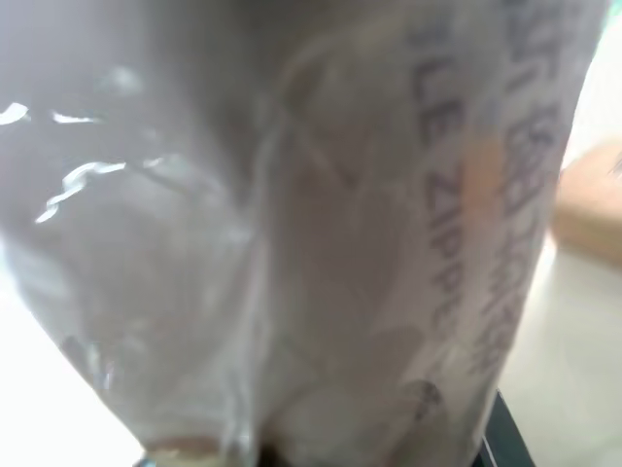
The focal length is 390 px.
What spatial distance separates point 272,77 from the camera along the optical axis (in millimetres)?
101

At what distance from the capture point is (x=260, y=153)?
0.107 meters

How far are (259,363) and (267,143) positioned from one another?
6.1cm

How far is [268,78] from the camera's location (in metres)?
0.102

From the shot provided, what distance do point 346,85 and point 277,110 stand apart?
19 millimetres

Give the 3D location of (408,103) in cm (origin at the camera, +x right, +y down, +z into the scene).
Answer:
(2.6, -3.6, 10.5)

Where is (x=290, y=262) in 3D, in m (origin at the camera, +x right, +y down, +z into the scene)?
(-0.006, 0.007, 0.104)

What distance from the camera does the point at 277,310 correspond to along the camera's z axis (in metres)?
0.105

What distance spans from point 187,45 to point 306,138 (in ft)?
0.156

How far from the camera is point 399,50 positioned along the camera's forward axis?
0.333 feet

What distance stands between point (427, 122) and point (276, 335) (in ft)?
0.238

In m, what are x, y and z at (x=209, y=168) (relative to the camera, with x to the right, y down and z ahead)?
(-0.032, -0.021, 0.121)

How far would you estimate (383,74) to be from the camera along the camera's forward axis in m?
0.101

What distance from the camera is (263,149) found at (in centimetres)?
10.7

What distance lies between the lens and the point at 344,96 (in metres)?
0.100

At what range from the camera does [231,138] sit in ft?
0.369

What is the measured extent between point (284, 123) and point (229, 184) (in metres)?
0.027

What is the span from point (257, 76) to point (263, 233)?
0.139ft
